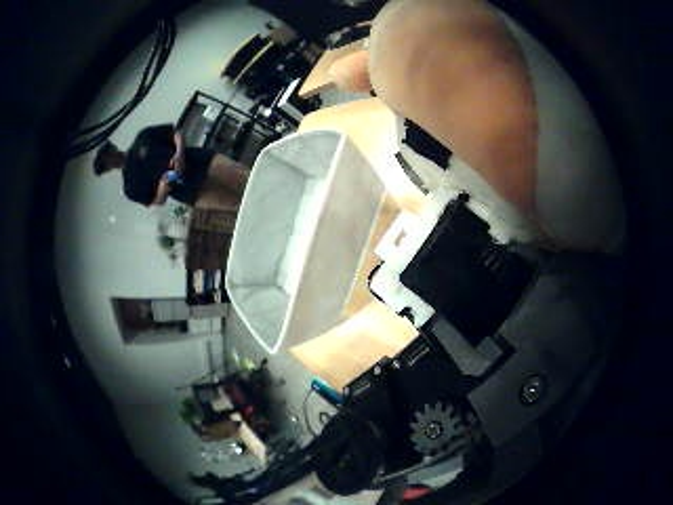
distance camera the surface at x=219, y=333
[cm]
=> 256 centimetres
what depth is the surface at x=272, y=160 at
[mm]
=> 309 millimetres
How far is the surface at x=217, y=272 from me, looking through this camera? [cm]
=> 204 centimetres
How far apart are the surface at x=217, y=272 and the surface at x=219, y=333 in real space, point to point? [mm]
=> 1631 millimetres
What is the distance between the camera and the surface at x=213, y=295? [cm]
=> 211 centimetres
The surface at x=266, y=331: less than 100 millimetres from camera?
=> no
